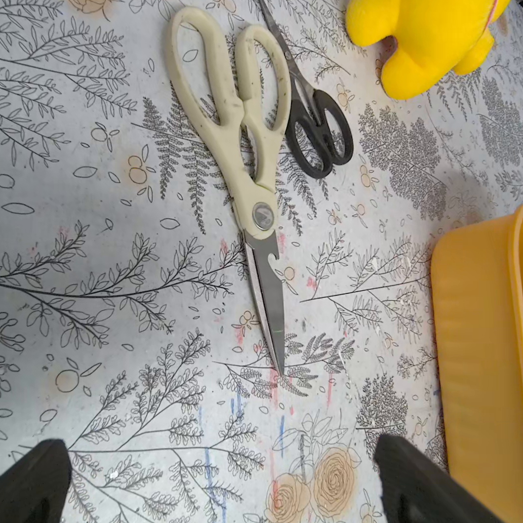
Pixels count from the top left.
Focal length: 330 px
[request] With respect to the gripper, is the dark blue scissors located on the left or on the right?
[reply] right
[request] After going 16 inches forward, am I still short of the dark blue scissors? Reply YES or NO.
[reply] NO
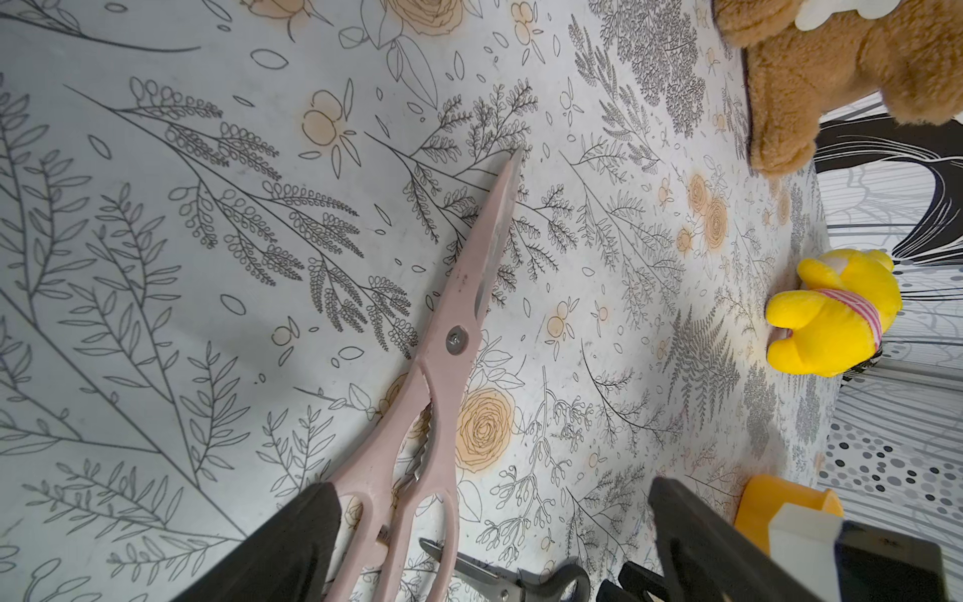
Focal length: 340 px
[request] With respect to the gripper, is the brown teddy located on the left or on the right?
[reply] right
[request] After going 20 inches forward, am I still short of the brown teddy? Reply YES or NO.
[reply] NO
